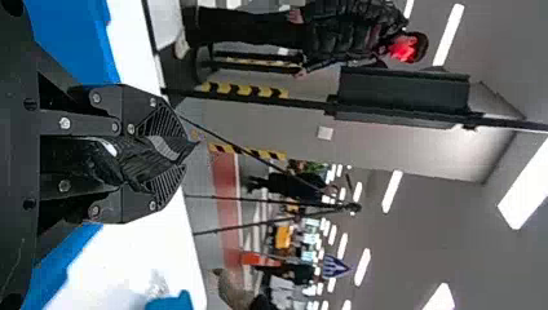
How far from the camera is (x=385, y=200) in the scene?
540.1 cm

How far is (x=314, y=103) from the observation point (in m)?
1.621

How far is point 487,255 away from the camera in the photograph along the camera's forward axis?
245.2cm

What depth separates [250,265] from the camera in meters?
5.281

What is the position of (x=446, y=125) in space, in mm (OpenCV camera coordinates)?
(1033, -169, 1666)

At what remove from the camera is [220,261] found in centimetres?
392.9

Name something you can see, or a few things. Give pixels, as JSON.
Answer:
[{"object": "crumpled black packet", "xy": [138, 158]}]

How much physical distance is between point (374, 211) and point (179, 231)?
605.3 centimetres

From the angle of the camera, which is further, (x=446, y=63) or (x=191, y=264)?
(x=446, y=63)

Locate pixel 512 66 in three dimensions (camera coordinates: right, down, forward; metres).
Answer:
(2.133, -0.785, 2.482)

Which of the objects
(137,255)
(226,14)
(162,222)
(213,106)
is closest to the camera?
(137,255)

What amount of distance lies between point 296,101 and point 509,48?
2.314 meters

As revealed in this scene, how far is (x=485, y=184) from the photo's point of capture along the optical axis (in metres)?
2.621

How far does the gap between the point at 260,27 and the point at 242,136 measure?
1.074 m

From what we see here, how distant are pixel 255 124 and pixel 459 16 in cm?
297.1

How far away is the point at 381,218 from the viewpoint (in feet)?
18.199

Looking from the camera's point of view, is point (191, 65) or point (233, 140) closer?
point (191, 65)

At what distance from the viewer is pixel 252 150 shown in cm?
286.9
